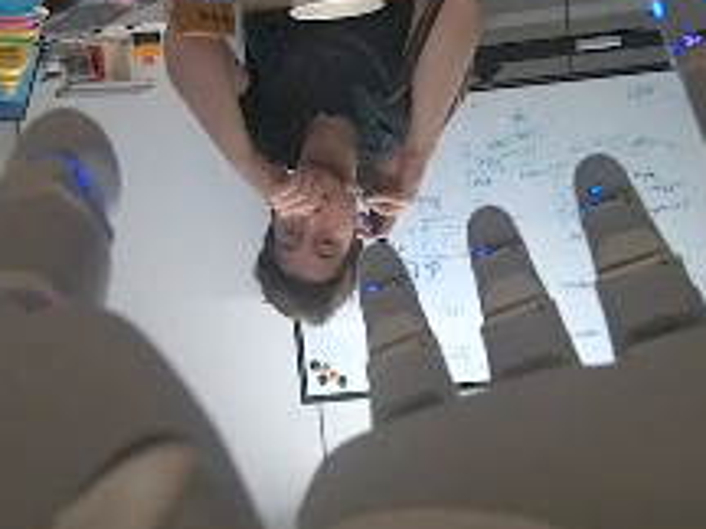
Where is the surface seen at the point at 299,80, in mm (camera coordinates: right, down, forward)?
(-102, -323, 1334)

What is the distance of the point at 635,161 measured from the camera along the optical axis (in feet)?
6.54

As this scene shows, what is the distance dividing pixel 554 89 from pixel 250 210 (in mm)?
993

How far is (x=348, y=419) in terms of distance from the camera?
7.872ft

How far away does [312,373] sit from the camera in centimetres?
214.6

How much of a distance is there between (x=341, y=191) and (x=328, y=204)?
0.04m

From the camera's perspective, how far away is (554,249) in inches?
80.48

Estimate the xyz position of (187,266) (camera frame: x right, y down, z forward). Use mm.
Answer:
(-538, -5, 2362)

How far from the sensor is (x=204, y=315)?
2.38 m

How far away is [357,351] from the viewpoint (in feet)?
6.96

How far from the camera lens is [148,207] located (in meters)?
2.34

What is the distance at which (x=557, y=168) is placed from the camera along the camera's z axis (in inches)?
79.12

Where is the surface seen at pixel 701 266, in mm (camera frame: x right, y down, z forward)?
(962, -5, 2028)

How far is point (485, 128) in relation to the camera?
78.94 inches
